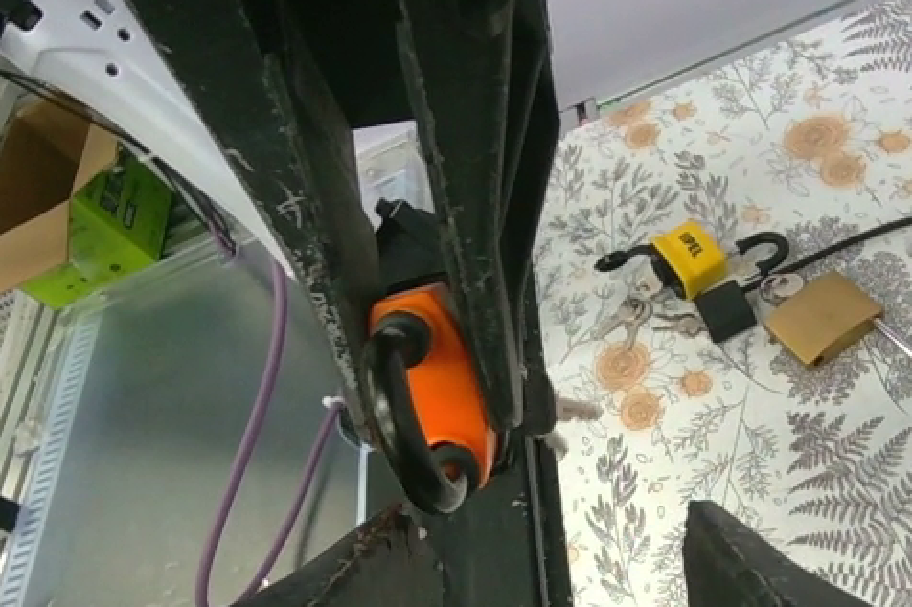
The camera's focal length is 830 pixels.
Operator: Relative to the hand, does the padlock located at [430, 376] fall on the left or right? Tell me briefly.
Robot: Pretty sure it's left.
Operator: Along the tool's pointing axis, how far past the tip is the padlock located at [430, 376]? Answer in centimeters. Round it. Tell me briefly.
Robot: 3cm from the fingertips.
